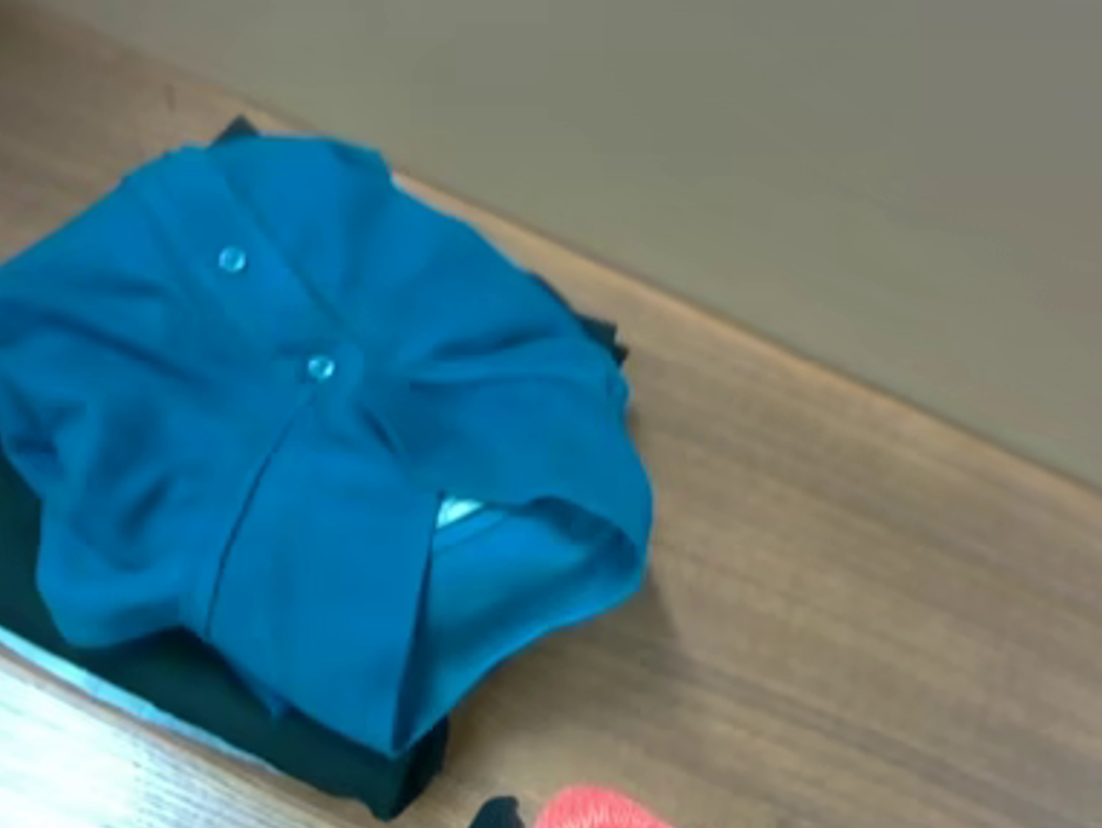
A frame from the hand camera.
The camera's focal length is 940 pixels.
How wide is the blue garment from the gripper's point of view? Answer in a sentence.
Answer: Edge to edge, the blue garment spans 24.0cm.
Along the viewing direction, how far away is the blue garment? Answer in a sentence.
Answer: The blue garment has a depth from the camera of 38.4cm.
